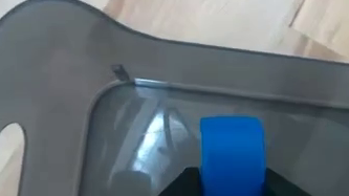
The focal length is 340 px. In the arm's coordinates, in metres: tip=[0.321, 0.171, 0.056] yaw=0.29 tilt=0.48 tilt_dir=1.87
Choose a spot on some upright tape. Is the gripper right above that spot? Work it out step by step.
Upright tape: at (231, 182)
Where the gripper would land: (232, 182)
Error right in the picture: about -0.001 m
Error up in the picture: about 0.000 m
Picture right, in the arm's axes = (cos(yaw), sin(yaw)) = (cos(0.29), sin(0.29)) = (0.958, 0.286)
Picture up, in the arm's axes = (-sin(yaw), cos(yaw)) = (-0.286, 0.958)
Move = error right * picture right + error up * picture up = -0.001 * (0.958, 0.286) + 0.000 * (-0.286, 0.958) = (-0.001, 0.000) m
Goal = tip + move = (0.321, 0.171) + (-0.001, 0.000) = (0.320, 0.171) m
Length of the move = sqrt((-0.001)^2 + 0.000^2) = 0.001 m
Lined up (within 0.02 m)? 0.001 < 0.02, so yes
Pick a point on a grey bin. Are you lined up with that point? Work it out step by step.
Grey bin: at (37, 88)
Where the gripper would land: (232, 182)
Error right in the picture: about -0.067 m
Error up in the picture: about 0.032 m
Picture right, in the arm's axes = (cos(yaw), sin(yaw)) = (cos(0.29), sin(0.29)) = (0.958, 0.286)
Picture up, in the arm's axes = (-sin(yaw), cos(yaw)) = (-0.286, 0.958)
Move = error right * picture right + error up * picture up = -0.067 * (0.958, 0.286) + 0.032 * (-0.286, 0.958) = (-0.073, 0.011) m
Goal = tip + move = (0.321, 0.171) + (-0.073, 0.011) = (0.248, 0.182) m
Length of the move = sqrt((-0.073)^2 + 0.011^2) = 0.074 m
Lined up (within 0.02 m)? 0.074 >= 0.02, so no
